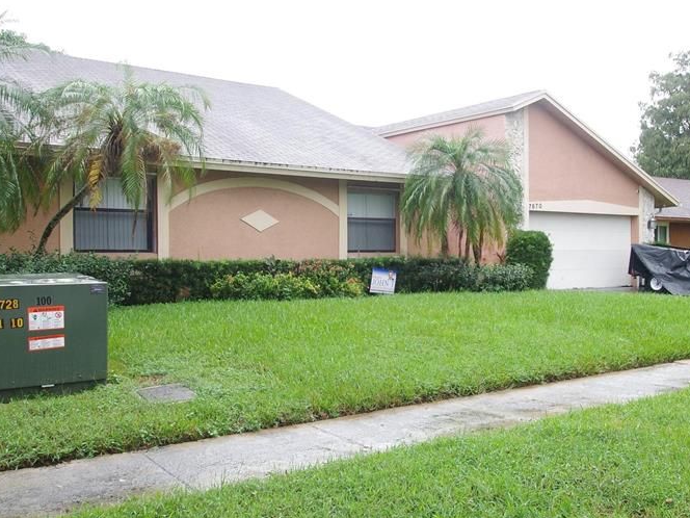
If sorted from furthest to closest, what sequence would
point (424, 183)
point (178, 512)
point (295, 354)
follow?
point (424, 183) > point (295, 354) > point (178, 512)

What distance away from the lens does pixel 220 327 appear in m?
9.34

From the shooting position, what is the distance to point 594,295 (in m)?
14.9

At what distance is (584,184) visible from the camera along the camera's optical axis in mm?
20608

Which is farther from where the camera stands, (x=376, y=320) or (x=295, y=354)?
(x=376, y=320)

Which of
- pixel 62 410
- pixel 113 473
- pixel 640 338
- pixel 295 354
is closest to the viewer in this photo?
pixel 113 473

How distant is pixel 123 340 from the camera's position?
8.44m

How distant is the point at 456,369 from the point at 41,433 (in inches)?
177

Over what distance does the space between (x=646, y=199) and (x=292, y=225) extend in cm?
1368

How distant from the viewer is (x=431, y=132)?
20.4m

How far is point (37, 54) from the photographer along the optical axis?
16.8m

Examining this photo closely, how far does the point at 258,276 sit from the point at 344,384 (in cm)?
707

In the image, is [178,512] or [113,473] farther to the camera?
[113,473]

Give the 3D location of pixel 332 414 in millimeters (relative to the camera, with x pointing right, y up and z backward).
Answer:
(-125, -1469, -6073)

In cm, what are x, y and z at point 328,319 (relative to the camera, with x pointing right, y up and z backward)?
(-26, -97, -1030)

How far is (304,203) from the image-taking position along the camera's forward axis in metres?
15.6

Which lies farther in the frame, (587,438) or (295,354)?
(295,354)

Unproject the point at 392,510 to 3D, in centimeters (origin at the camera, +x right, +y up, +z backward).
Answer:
(27, -145, -372)

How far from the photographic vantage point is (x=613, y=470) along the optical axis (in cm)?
437

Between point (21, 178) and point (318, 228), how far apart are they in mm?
6955

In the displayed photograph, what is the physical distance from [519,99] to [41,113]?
506 inches

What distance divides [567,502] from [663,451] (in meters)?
1.35

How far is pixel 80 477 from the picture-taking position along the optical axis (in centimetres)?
440
